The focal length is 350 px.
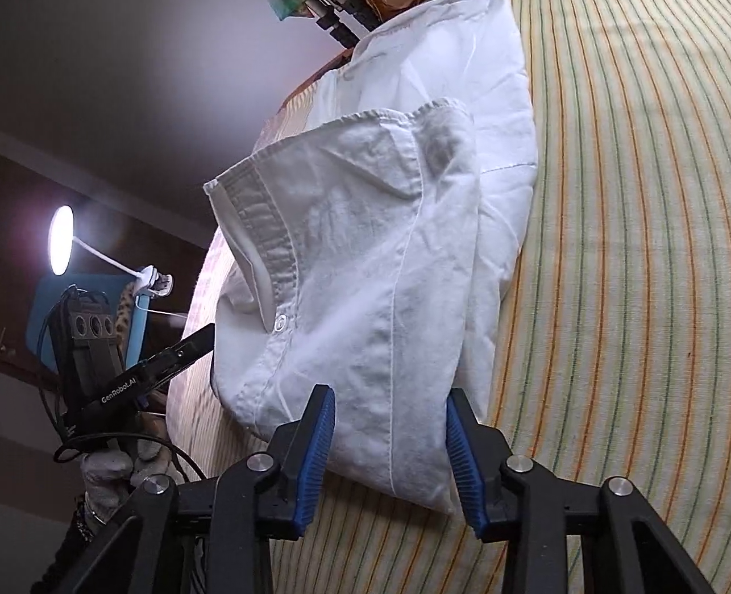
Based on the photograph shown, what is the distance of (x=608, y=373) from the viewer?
9.3cm

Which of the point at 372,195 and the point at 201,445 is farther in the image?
the point at 201,445

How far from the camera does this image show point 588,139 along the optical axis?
0.408 ft

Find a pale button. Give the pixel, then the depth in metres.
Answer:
[281, 322], 0.197 metres

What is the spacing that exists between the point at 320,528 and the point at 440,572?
0.076 metres

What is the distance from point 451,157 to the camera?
0.138m

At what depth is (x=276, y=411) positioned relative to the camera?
15.0 cm

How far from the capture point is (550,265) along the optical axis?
0.403 feet

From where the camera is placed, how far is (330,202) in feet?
0.569

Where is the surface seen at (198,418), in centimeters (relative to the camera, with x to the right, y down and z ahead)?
(-18.3, 13.0, 33.3)

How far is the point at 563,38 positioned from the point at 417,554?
0.292m

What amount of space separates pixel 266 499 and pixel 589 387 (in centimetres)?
10.3

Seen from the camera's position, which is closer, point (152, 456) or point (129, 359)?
point (152, 456)

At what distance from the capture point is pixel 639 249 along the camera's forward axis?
0.097 metres

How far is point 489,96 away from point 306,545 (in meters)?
0.281

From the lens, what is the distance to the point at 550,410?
0.104 meters

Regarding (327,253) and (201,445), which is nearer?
(327,253)

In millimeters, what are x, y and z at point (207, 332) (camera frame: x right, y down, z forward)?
(-124, 27, 253)
